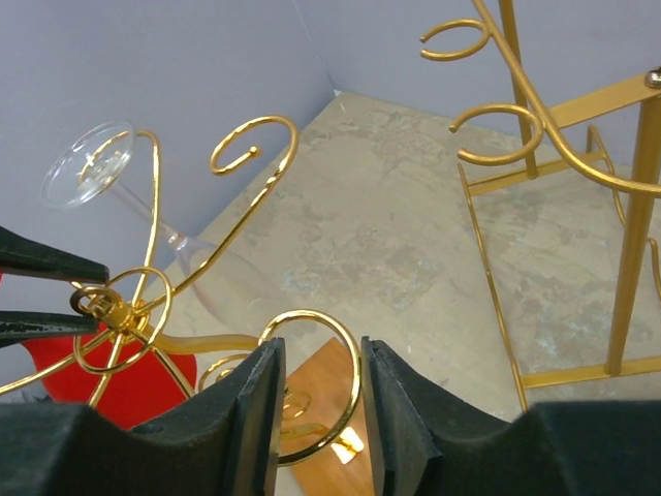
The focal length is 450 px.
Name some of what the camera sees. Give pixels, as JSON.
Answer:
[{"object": "wine glass", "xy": [86, 161]}, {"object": "curled hook", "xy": [359, 377]}]

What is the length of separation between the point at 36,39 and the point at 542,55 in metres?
0.585

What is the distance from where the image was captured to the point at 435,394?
89 millimetres

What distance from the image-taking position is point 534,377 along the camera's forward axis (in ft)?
1.254

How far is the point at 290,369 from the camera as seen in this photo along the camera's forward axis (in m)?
0.536

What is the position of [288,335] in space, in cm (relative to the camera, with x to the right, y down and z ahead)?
(-5.3, 11.0, 56.5)

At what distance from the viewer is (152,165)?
0.682 m

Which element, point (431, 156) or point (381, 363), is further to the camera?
point (431, 156)

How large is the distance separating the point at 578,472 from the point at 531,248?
51.7 cm

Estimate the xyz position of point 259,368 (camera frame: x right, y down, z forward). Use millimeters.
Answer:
(-17, 28, 105)

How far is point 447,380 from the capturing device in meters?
0.456

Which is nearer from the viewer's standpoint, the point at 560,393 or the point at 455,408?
the point at 455,408

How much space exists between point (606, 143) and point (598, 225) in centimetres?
10.3

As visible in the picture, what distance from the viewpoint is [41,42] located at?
1.756ft

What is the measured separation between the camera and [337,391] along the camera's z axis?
475mm

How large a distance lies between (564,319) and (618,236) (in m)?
0.113

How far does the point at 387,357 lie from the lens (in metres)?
0.115

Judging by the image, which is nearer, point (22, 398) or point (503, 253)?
point (503, 253)
